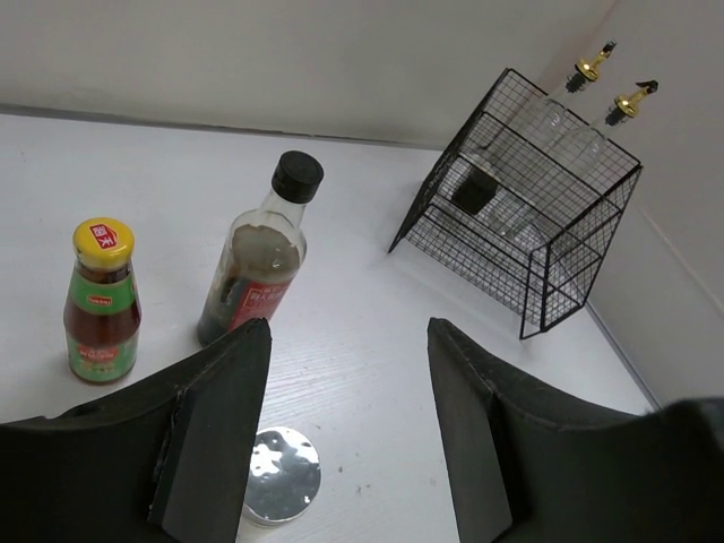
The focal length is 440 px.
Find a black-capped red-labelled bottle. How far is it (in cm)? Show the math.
Pixel: (259, 266)
Endpoints: (226, 238), (299, 267)
Apparent span = √((299 − 226)² + (267 − 238)²) = 79 px
Real span ≈ 6.1 cm
Distance = focal length × real span / apparent span = 440 × 6.1 / 79 = 34.0 cm
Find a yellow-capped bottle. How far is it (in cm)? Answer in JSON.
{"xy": [102, 299], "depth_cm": 29.3}
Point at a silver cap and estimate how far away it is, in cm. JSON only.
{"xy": [279, 475], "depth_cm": 27.2}
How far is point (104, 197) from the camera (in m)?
0.499
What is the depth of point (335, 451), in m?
0.450
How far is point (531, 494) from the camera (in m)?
0.060
